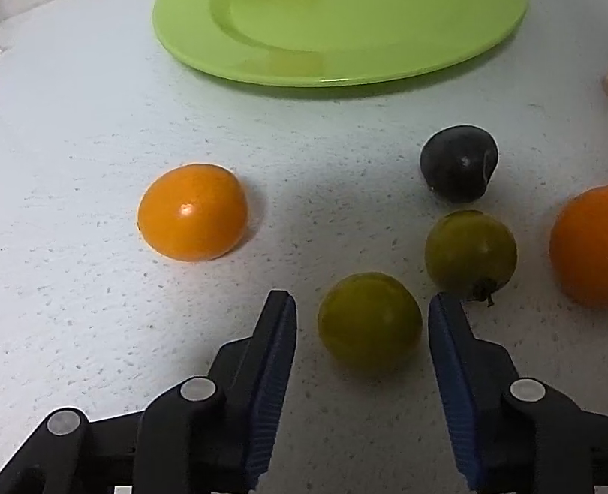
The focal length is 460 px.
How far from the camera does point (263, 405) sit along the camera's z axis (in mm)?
86

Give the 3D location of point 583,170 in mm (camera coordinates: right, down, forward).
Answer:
(112, -29, 160)

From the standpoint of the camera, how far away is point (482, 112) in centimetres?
18.3

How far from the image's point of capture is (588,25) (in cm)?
21.4

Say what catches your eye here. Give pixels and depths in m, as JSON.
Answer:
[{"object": "green fruit", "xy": [368, 329], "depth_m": 0.118}, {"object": "tangerine", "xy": [193, 211], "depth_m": 0.142}, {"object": "green plate", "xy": [464, 38], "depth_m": 0.190}, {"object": "white counter", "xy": [68, 323], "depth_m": 0.154}, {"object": "dark plum", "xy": [458, 163], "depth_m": 0.144}]

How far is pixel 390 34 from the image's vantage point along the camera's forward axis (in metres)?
0.212

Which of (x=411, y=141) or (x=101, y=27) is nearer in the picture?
(x=411, y=141)

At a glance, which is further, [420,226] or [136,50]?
[136,50]

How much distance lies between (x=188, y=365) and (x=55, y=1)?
35.5 cm

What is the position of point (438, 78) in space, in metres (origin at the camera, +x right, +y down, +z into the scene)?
(0.062, -0.078, 0.198)

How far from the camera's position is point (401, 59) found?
0.187 m

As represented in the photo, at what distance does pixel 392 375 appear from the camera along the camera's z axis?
0.131 metres

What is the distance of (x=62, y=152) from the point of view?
204 millimetres

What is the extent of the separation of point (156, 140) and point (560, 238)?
0.555 ft

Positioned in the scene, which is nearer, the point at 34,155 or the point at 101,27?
the point at 34,155

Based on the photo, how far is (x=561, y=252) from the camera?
123 millimetres

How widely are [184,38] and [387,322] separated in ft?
0.578

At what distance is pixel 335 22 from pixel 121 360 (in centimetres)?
19.4
